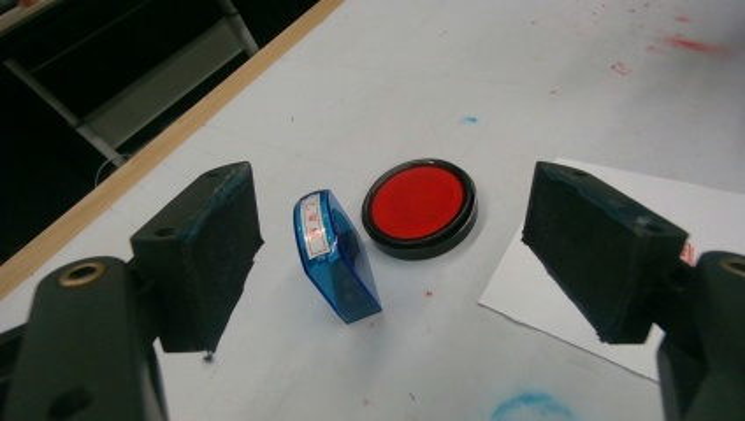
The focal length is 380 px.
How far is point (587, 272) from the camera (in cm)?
8.7
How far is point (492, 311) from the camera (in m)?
0.18
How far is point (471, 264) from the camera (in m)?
0.20
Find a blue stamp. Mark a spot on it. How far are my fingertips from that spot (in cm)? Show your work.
Where the fingertips would meet: at (389, 194), depth ≈ 10.8 cm
Blue stamp: at (336, 255), depth ≈ 16.7 cm
Ahead = object depth - fingertip depth = 16.7 - 10.8 = 5.9 cm
Right of the fingertips ≈ -2.1 cm
Down from the fingertips ≈ 2.4 cm
Total distance = sqrt(ahead^2 + right^2 + down^2) = sqrt(5.9^2 + (-2.1)^2 + 2.4^2) = 6.7 cm
